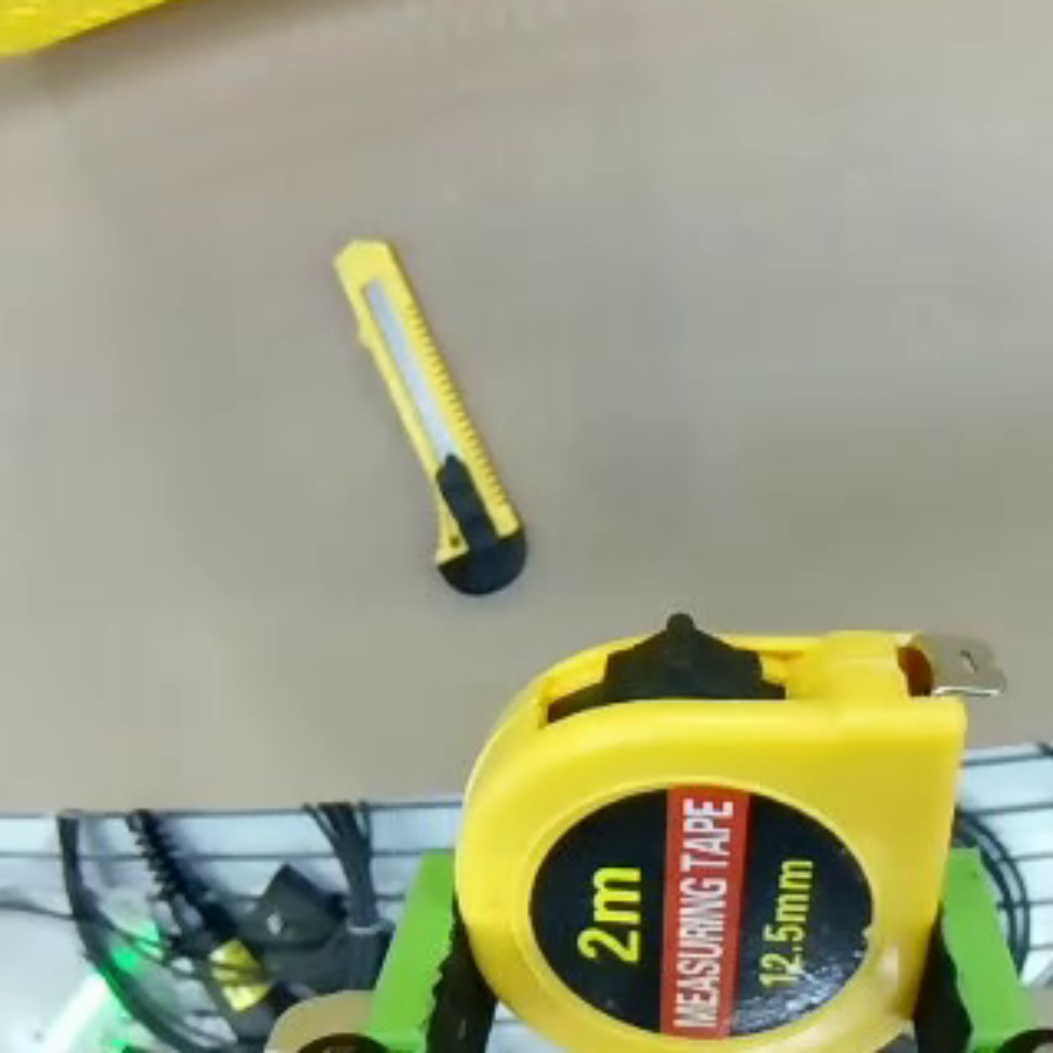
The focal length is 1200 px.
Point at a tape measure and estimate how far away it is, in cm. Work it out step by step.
Location: (704, 830)
Edge pixels: (462, 828), (942, 870)
Span in the image = √((942 - 462)² + (870 - 828)²) = 482 px
Real span ≈ 4.9 cm
Depth = focal length · real span / span in the image = 1200 · 4.9 / 482 = 12.2 cm
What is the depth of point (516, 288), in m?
0.443
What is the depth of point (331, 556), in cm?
47.8
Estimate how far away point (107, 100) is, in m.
0.443
